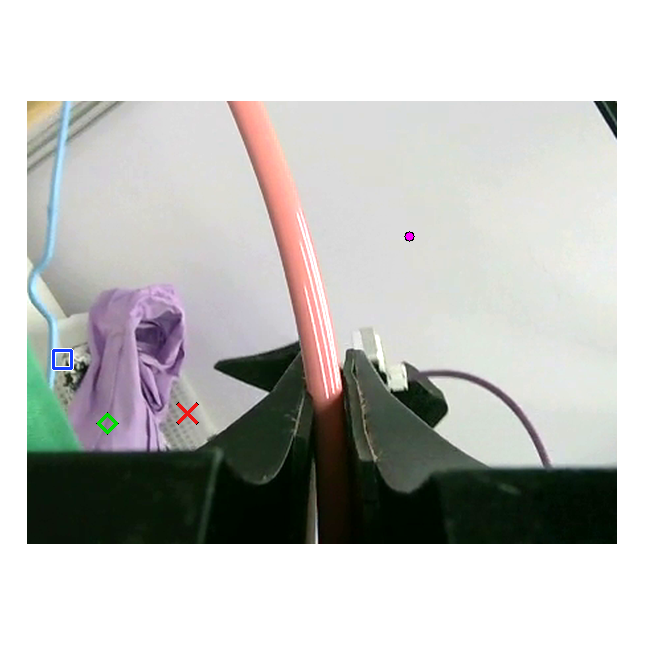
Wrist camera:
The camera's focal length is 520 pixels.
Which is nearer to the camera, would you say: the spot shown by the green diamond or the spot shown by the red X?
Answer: spot shown by the green diamond
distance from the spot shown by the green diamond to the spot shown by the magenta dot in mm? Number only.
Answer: 531
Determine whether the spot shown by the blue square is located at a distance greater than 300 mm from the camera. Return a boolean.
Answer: True
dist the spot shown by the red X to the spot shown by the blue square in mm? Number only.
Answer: 279
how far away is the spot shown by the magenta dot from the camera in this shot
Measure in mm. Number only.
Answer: 849
